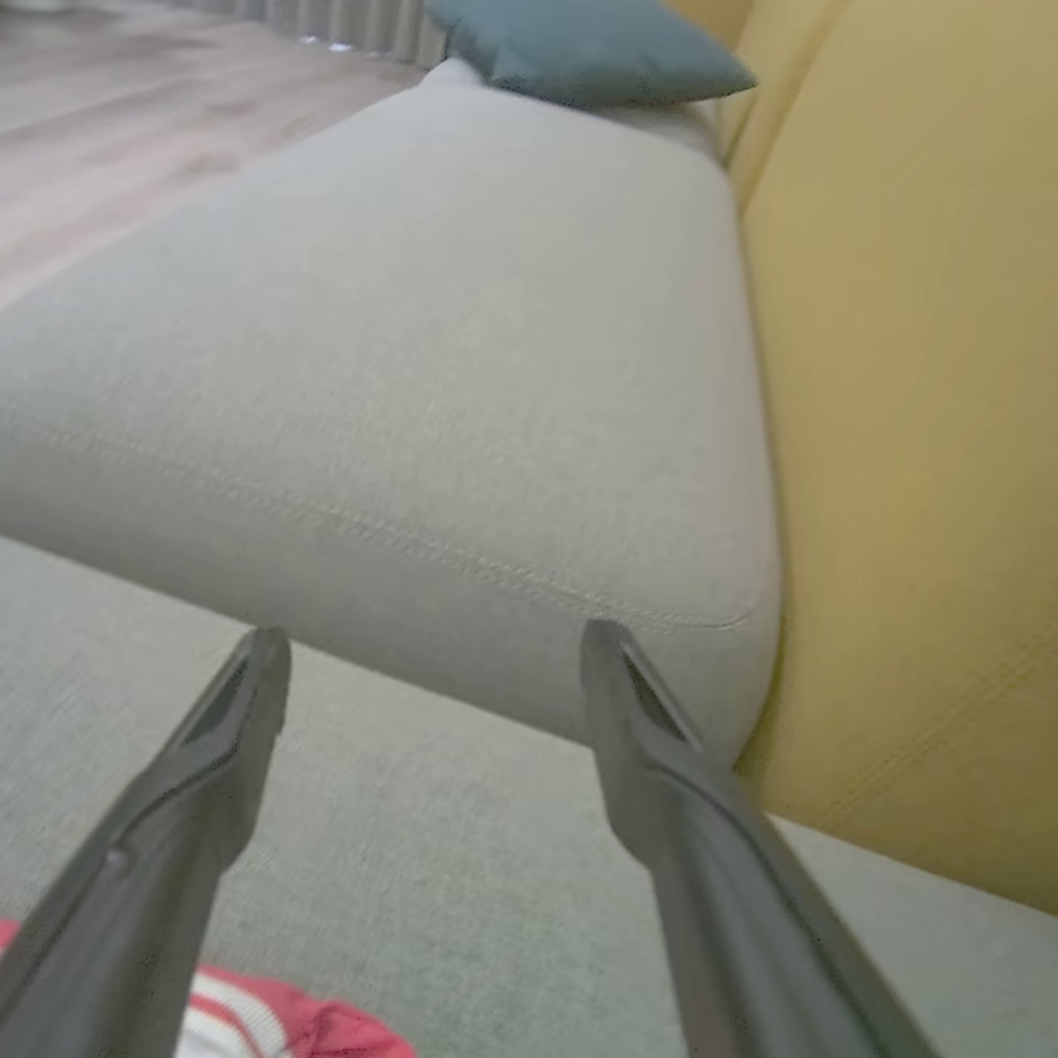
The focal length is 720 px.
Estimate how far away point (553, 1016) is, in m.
0.197
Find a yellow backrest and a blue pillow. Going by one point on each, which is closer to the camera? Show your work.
Yellow backrest: at (1045, 174), depth ≈ 34.8 cm
Blue pillow: at (581, 53), depth ≈ 115.4 cm
Compare the depths: 34.8 < 115.4
Closer to the camera: yellow backrest
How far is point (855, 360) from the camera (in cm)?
48.7
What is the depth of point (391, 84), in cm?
259.6
